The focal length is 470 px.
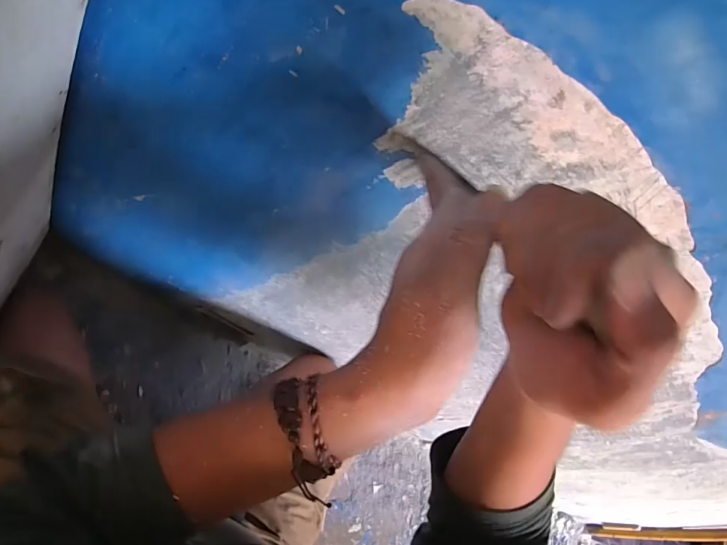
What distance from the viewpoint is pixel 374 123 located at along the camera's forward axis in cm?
30.1

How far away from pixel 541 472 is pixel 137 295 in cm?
65.4

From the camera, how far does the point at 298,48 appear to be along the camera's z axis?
265mm

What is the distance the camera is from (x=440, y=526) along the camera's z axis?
0.29 meters

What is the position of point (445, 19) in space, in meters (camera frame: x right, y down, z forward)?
(0.047, -0.140, 0.226)

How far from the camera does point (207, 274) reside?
56.5 centimetres

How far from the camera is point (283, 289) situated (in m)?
0.54

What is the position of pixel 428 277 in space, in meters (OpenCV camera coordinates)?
(0.028, 0.002, 0.201)

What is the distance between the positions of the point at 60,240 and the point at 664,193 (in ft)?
2.50

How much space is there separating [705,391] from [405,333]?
485 mm

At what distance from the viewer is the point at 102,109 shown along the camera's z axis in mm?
344

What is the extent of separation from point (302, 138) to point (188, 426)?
217 mm

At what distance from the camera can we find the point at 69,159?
0.42 metres

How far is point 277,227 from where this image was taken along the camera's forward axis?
431mm

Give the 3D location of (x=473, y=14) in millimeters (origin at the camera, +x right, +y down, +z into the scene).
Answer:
(61, -140, 218)

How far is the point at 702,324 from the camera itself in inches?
13.92
